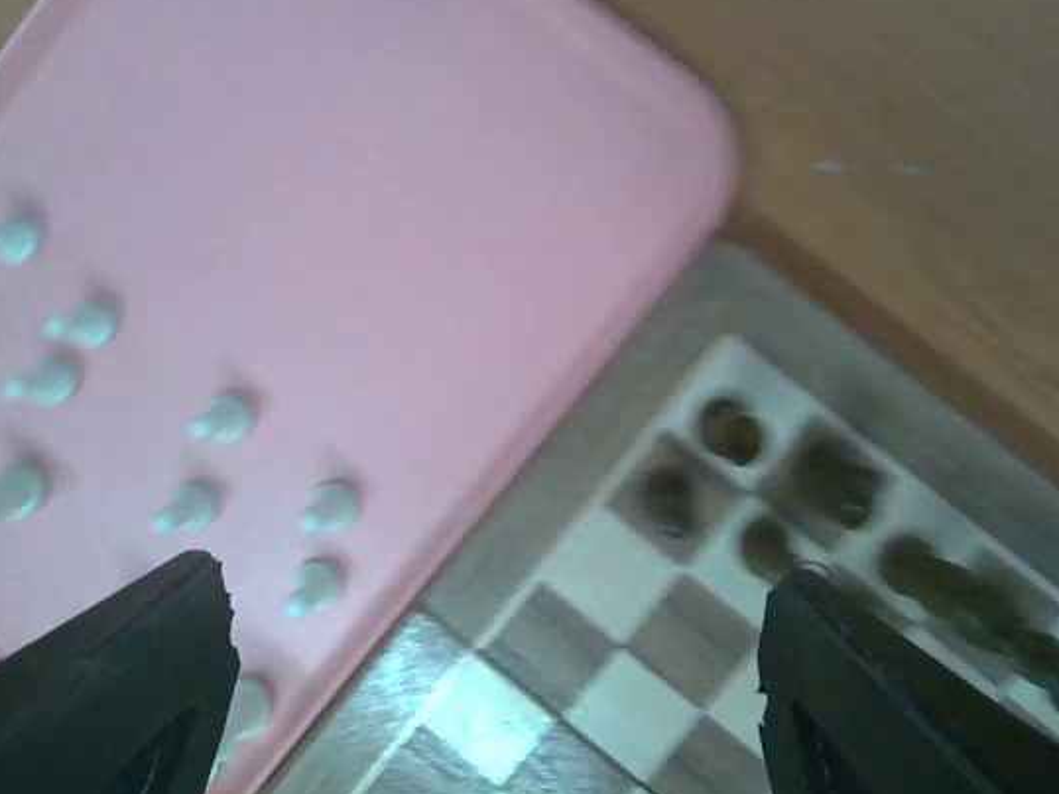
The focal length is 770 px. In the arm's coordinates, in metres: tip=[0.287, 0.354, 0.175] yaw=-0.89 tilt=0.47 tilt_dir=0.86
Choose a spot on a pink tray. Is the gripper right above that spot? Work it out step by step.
Pink tray: pixel (382, 186)
Spot straight below the gripper: (546, 449)
Error right in the picture: about -0.056 m
Error up in the picture: about 0.084 m
Picture right, in the arm's axes = (cos(yaw), sin(yaw)) = (cos(-0.89), sin(-0.89)) = (0.629, -0.777)
Picture up, in the arm's axes = (-sin(yaw), cos(yaw)) = (0.777, 0.629)
Move = error right * picture right + error up * picture up = -0.056 * (0.629, -0.777) + 0.084 * (0.777, 0.629) = (0.030, 0.096) m
Goal = tip + move = (0.287, 0.354) + (0.030, 0.096) = (0.317, 0.450) m
Length of the move = sqrt(0.030^2 + 0.096^2) = 0.101 m
Lined up (within 0.02 m)? 0.101 >= 0.02, so no
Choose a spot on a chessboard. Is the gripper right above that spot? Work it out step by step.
Chessboard: pixel (605, 692)
Spot straight below the gripper: (546, 449)
Error right in the picture: about 0.018 m
Error up in the picture: about -0.073 m
Picture right, in the arm's axes = (cos(yaw), sin(yaw)) = (cos(-0.89), sin(-0.89)) = (0.629, -0.777)
Picture up, in the arm's axes = (-sin(yaw), cos(yaw)) = (0.777, 0.629)
Move = error right * picture right + error up * picture up = 0.018 * (0.629, -0.777) + (-0.073) * (0.777, 0.629) = (-0.045, -0.060) m
Goal = tip + move = (0.287, 0.354) + (-0.045, -0.060) = (0.242, 0.294) m
Length of the move = sqrt((-0.045)^2 + (-0.060)^2) = 0.075 m
Lined up (within 0.02 m)? 0.075 >= 0.02, so no
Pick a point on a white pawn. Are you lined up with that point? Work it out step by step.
White pawn: pixel (50, 383)
Spot straight below the gripper: (546, 449)
Error right in the picture: about -0.172 m
Error up in the picture: about 0.016 m
Picture right, in the arm's axes = (cos(yaw), sin(yaw)) = (cos(-0.89), sin(-0.89)) = (0.629, -0.777)
Picture up, in the arm's axes = (-sin(yaw), cos(yaw)) = (0.777, 0.629)
Move = error right * picture right + error up * picture up = -0.172 * (0.629, -0.777) + 0.016 * (0.777, 0.629) = (-0.096, 0.144) m
Goal = tip + move = (0.287, 0.354) + (-0.096, 0.144) = (0.191, 0.498) m
Length of the move = sqrt((-0.096)^2 + 0.144^2) = 0.173 m
Lined up (within 0.02 m)? 0.173 >= 0.02, so no
